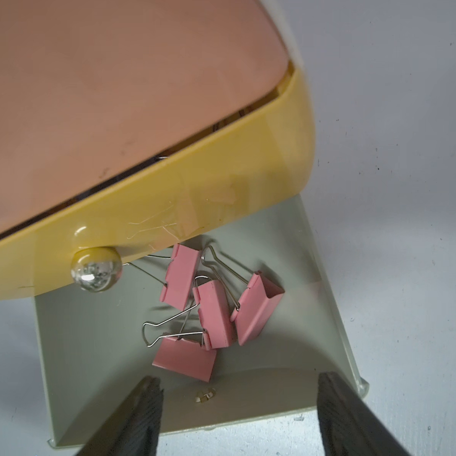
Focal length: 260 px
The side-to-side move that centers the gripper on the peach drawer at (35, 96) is 3.9 cm to the left.
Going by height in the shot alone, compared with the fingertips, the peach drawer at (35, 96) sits higher.
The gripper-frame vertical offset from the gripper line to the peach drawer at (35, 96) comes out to 8.8 cm up.
